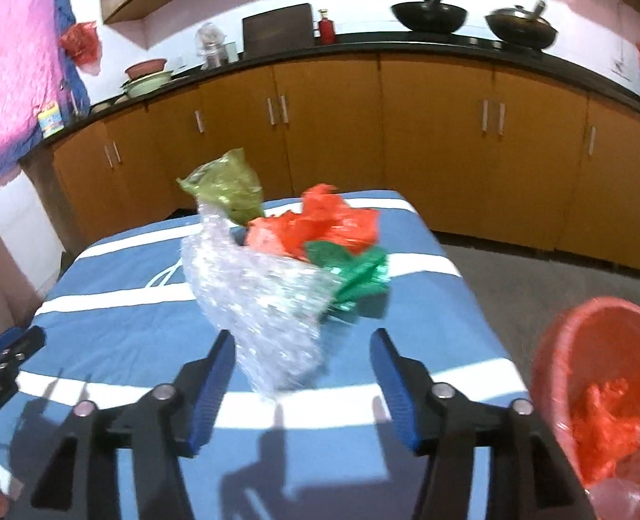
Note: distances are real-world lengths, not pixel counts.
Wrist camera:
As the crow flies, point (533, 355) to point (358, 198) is 75.3 centimetres.
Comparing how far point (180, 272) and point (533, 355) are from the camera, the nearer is point (180, 272).
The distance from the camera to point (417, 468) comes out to 13.3 centimetres.
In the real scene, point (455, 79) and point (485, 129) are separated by 19.1 centimetres, point to point.
